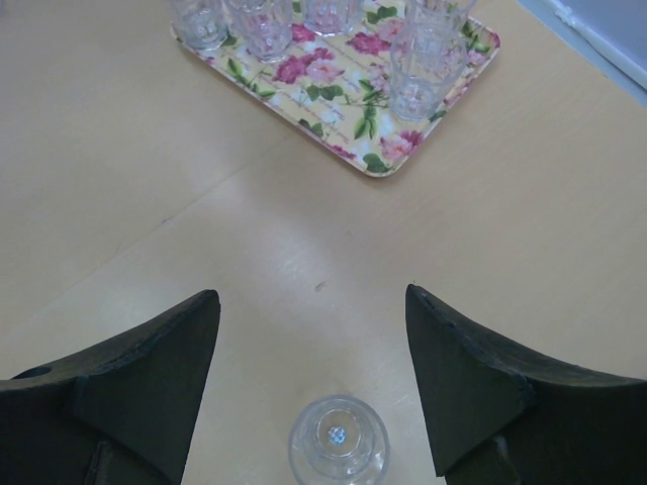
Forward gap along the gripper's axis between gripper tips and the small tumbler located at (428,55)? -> Around 334 millimeters.
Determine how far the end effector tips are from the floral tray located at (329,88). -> Around 313 millimeters.
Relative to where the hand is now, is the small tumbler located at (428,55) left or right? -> Right.
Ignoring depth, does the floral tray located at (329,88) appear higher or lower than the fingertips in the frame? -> Higher.
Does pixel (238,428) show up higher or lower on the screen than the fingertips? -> Lower.
